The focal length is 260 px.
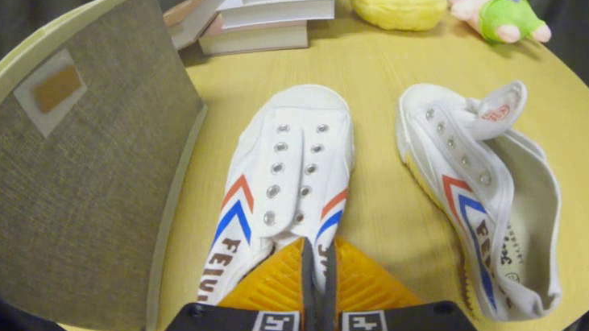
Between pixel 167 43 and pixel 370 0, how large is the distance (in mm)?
320

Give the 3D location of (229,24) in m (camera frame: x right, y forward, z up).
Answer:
(-0.102, 0.324, 0.229)

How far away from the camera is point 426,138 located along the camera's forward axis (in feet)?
0.539

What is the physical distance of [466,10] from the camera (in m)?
0.318

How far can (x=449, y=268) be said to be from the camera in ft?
0.488

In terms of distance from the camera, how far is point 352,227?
0.589ft

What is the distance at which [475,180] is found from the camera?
12.7 centimetres

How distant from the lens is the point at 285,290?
0.099 metres

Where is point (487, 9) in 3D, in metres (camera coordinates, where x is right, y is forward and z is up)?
(0.329, 0.284, 0.304)

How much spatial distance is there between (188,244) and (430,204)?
189 mm

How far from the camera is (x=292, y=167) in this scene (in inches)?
6.21

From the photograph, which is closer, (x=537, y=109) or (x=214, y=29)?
(x=537, y=109)

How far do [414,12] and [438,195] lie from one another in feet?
1.144

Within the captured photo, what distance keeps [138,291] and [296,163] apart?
0.515 feet

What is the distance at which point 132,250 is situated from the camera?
149mm

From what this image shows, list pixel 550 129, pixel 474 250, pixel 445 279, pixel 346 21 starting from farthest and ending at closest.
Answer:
pixel 346 21 → pixel 550 129 → pixel 445 279 → pixel 474 250

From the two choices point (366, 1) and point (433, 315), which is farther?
point (366, 1)

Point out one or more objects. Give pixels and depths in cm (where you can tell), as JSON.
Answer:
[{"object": "white canvas shoe", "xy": [292, 163], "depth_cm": 15.9}, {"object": "wooden table", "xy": [378, 65], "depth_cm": 30.5}, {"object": "yellow plush", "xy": [399, 1], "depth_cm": 30.6}, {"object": "grey fabric storage box", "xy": [76, 187]}]
